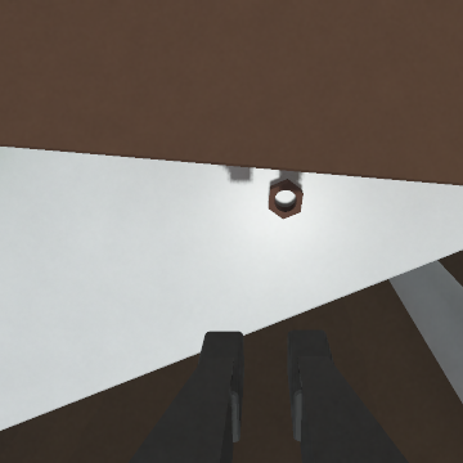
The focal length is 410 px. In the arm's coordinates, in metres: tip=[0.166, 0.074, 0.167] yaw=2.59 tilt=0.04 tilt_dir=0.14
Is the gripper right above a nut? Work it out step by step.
Nut: at (290, 210)
Going straight down, the gripper lands at: (269, 227)
Gap right in the picture ≈ 0.009 m
Gap up in the picture ≈ 0.012 m
Picture right, in the arm's axes = (cos(yaw), sin(yaw)) = (cos(2.59), sin(2.59)) = (-0.852, 0.524)
Picture up, in the arm's axes = (-sin(yaw), cos(yaw)) = (-0.524, -0.852)
Move = gap right × picture right + gap up × picture up = 0.009 × (-0.852, 0.524) + 0.012 × (-0.524, -0.852) = (-0.014, -0.006) m
Target = tip + move = (0.166, 0.074) + (-0.014, -0.006) = (0.152, 0.068) m
Length of the move = √((-0.014)² + (-0.006)²) = 0.015 m
Lined up (within 0.02 m)? 0.015 < 0.02, so yes
